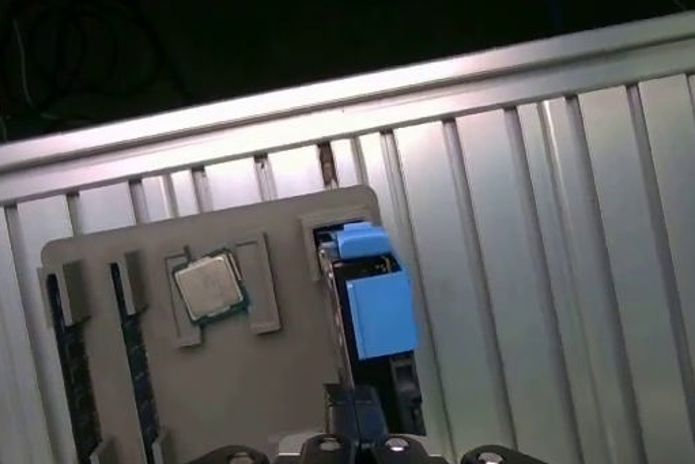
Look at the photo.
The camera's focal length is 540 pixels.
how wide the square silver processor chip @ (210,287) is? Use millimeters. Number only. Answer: 37
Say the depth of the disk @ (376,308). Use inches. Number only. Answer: 6.9
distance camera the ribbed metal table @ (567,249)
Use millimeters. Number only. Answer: 339
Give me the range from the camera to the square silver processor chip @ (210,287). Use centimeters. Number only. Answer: 31.5
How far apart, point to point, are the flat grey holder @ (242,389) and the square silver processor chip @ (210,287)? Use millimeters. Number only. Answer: 68
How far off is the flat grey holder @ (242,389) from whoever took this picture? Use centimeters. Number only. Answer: 32.8
